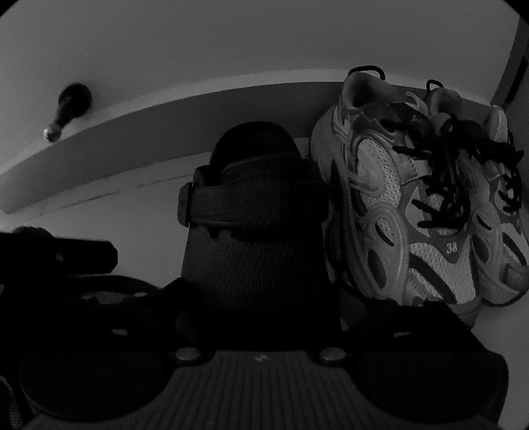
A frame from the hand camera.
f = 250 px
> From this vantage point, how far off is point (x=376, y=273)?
~0.165 meters
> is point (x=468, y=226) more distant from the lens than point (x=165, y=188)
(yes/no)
no
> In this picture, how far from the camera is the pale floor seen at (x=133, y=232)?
~0.253 meters
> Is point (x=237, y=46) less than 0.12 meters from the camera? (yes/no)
no
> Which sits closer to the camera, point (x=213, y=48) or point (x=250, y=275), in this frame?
point (x=250, y=275)
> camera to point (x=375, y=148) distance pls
~0.163 meters
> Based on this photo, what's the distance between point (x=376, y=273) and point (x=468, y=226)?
~0.082 meters
